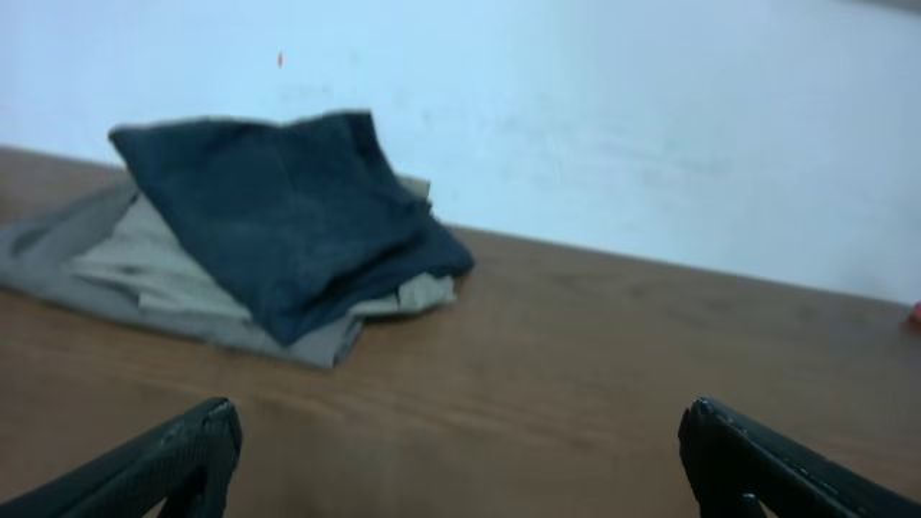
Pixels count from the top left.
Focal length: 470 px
Q: Estimate the left/right move needed to align the gripper with the navy cloth at (279, 199). Report lengths in centimetres. Answer in JSON. Count right as positive.
A: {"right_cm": -17.3}
Q: distance from camera to the navy cloth at (279, 199) in centimetres? Answer in JSON.
A: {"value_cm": 43.8}
